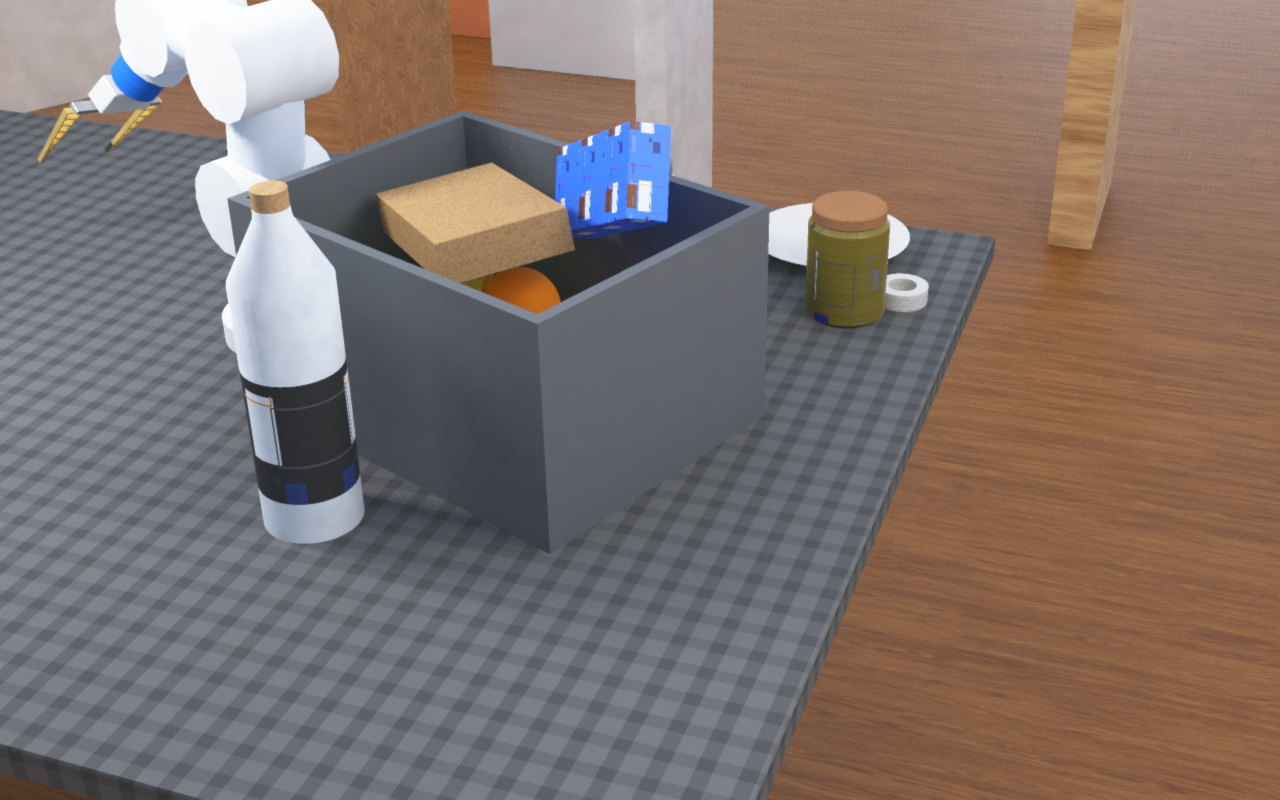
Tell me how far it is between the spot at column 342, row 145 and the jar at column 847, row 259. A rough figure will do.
1.4 metres.
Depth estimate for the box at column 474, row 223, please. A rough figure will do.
1.4 metres.
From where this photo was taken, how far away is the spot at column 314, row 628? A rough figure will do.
1.3 metres.
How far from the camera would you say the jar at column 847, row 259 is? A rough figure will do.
1.7 metres.
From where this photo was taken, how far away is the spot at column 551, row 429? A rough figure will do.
1.3 metres.
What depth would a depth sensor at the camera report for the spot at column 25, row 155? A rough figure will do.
2.2 metres.
